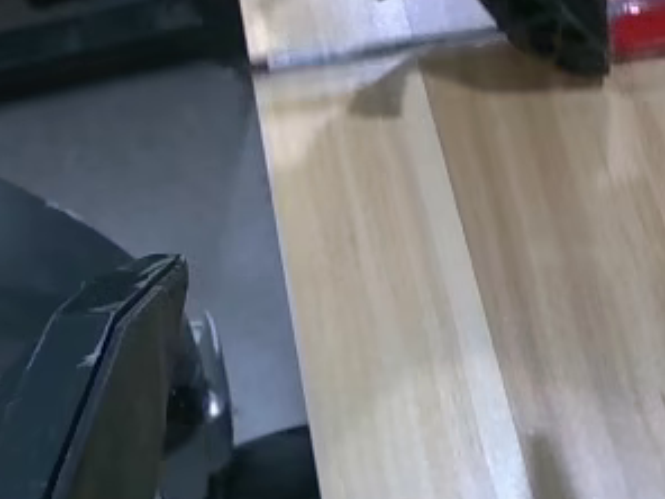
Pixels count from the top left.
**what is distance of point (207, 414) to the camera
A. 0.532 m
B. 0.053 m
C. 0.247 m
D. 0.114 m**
A

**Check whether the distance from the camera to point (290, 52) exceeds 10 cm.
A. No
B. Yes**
B

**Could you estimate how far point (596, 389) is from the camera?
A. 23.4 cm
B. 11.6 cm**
A

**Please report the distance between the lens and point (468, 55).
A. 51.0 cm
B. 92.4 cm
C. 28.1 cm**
C

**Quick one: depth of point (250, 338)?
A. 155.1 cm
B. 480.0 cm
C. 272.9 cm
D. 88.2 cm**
D

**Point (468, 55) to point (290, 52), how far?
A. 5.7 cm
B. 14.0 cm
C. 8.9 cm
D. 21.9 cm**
A

